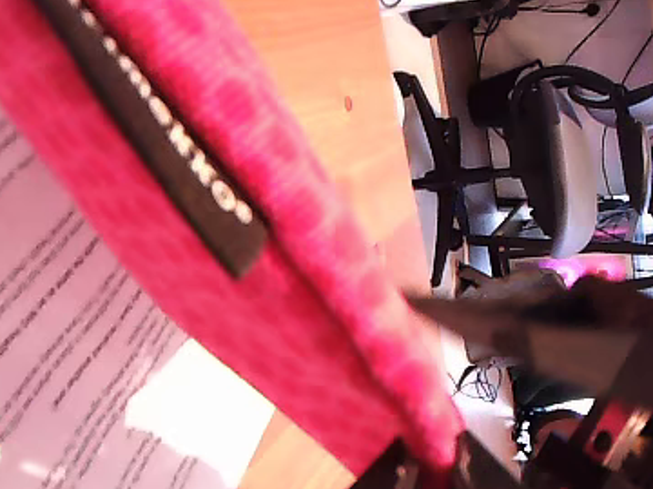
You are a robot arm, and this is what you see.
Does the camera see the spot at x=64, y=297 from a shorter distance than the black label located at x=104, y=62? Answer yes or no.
no

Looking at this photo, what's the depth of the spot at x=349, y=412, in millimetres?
The depth is 123 millimetres.

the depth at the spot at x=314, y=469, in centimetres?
The depth is 38.5 centimetres.

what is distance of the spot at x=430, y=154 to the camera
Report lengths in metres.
Around 2.500 metres.

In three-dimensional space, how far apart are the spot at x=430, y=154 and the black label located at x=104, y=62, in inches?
~96.2 inches

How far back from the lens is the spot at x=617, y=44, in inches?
Roughly 121.9 inches.

